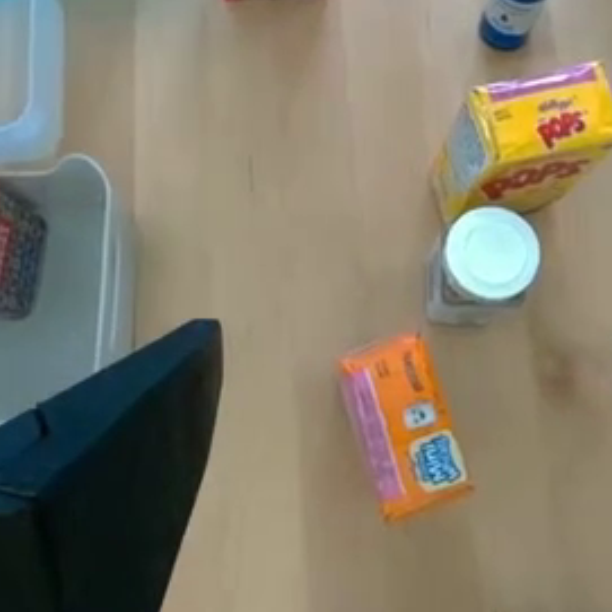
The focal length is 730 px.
**Question:** How far away does the white-capped jar seen at 486,254 sit from the point where this was shot? Use cm. Round it.
**Answer:** I'd say 34 cm.

**Question:** How far should the jaws open to grab the orange box seen at 396,403? Use cm. Round it.
**Answer:** That'd be about 4 cm.

**Question:** what depth is the orange box seen at 396,403 at
Use cm. Round it.
**Answer:** Roughly 31 cm.

**Question:** From the image, estimate how long the orange box seen at 396,403 really is. Use cm. Round it.
**Answer:** around 7 cm

